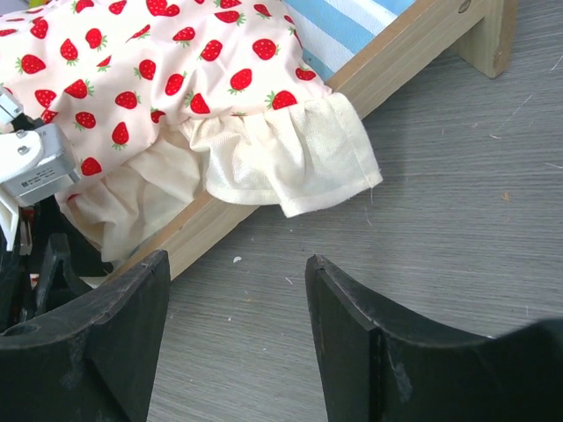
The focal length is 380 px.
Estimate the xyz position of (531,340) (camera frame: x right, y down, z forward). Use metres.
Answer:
(0.025, 0.013, 0.041)

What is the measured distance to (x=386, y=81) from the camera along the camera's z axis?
0.282 metres

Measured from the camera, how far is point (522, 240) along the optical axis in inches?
12.12

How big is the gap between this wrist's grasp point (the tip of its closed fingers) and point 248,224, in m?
0.264

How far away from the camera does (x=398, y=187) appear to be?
0.357 metres

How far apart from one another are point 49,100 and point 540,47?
41.1cm

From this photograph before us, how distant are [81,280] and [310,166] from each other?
18.3cm

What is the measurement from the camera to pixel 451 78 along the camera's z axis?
0.362 m

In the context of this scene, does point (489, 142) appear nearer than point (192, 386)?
Yes

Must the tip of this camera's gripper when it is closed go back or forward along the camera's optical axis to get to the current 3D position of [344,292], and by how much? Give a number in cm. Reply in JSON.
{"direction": "back", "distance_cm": 4.6}

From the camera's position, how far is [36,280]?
0.817 ft

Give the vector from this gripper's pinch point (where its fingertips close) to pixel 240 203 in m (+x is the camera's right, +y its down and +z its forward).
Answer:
(-0.012, -0.025, 0.124)

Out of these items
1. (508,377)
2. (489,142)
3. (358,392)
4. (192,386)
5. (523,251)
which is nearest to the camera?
(508,377)

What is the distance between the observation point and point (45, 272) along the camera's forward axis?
0.234 meters

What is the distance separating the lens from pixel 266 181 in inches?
10.53

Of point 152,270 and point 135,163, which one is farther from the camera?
point 135,163

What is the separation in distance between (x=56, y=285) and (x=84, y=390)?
0.683ft

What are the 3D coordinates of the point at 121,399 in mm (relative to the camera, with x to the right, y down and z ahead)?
(-39, 46, 88)

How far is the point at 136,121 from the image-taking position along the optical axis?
0.950 ft

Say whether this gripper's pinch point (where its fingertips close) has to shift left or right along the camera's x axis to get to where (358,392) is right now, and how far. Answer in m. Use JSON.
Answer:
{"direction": "right", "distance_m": 0.035}

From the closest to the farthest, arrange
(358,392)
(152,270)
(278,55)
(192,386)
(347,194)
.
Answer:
(358,392)
(152,270)
(278,55)
(347,194)
(192,386)

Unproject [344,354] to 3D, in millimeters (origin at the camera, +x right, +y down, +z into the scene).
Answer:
(15, 36, 96)

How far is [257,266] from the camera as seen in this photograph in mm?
394

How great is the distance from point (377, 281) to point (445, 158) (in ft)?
0.403

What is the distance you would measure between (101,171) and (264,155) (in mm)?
142

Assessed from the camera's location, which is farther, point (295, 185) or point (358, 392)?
point (295, 185)

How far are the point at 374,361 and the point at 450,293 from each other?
0.896 ft
